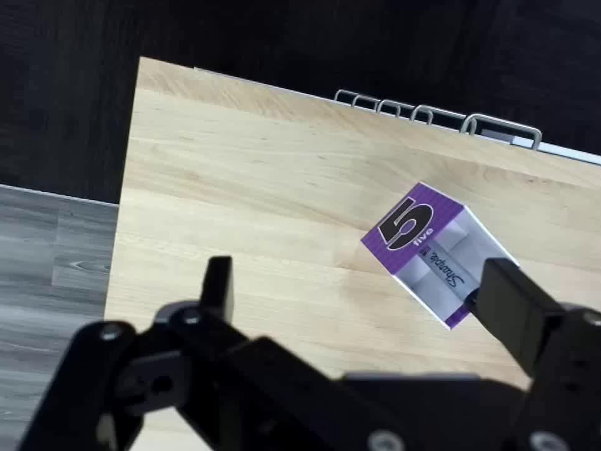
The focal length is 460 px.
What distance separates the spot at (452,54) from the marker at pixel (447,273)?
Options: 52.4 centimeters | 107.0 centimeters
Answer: 107.0 centimeters
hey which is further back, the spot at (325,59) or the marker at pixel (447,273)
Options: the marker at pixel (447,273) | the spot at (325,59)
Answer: the spot at (325,59)
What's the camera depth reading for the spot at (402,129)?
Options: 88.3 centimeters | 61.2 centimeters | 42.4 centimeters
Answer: 42.4 centimeters
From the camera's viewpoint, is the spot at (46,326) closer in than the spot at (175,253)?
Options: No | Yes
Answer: No
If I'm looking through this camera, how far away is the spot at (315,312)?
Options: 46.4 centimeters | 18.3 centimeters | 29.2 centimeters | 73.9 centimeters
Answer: 46.4 centimeters
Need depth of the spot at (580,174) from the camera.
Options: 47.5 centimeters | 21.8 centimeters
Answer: 47.5 centimeters
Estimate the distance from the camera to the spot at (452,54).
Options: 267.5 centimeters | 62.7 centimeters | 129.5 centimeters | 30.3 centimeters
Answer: 129.5 centimeters
